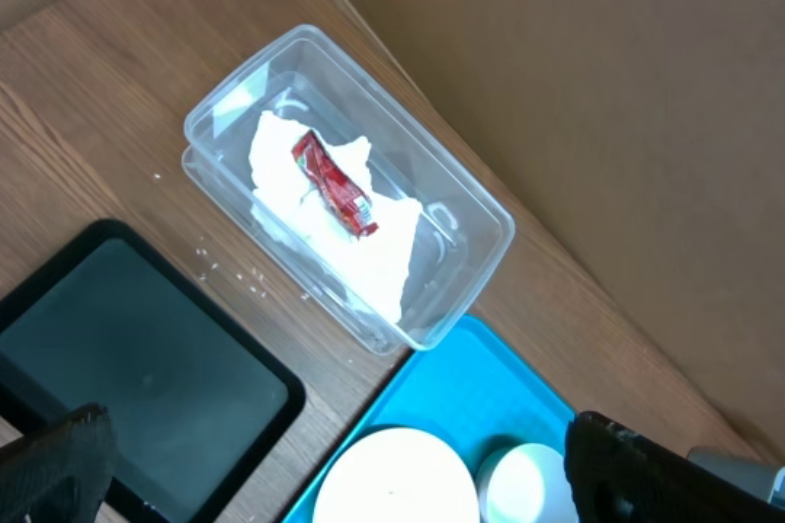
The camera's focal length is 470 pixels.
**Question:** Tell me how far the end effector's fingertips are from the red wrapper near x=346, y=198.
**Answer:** 447 mm

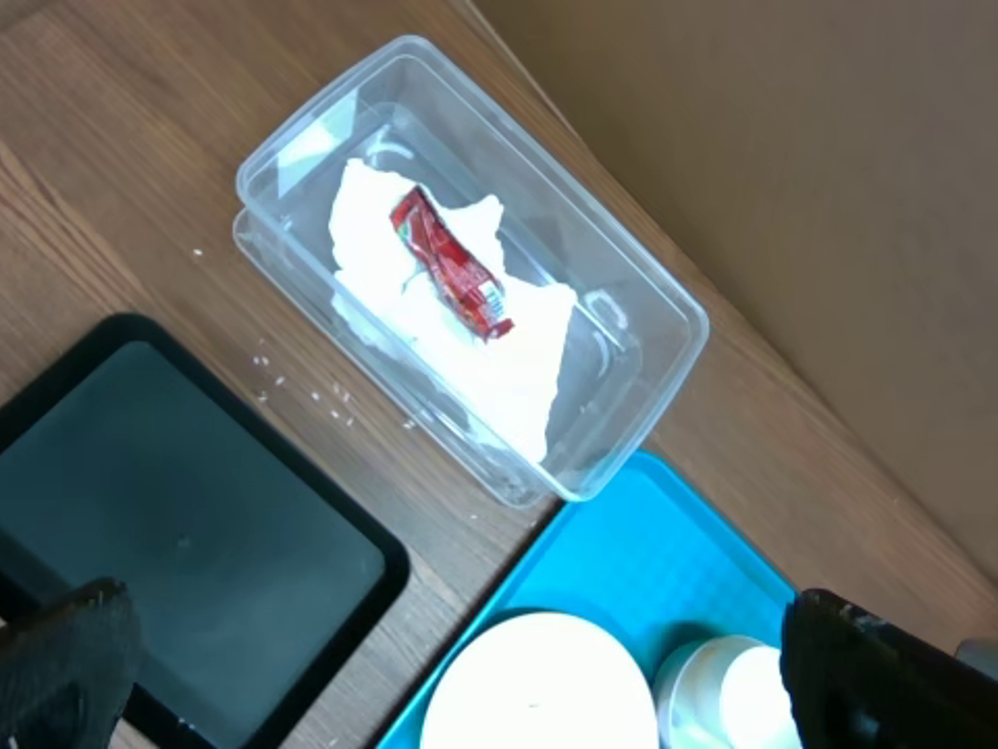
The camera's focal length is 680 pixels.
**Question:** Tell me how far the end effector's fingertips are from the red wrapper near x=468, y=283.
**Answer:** 447 mm

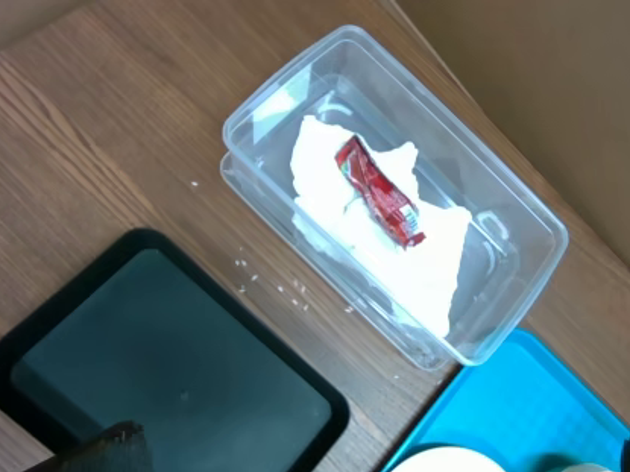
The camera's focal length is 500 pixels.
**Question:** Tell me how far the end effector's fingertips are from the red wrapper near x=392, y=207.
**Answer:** 447 mm

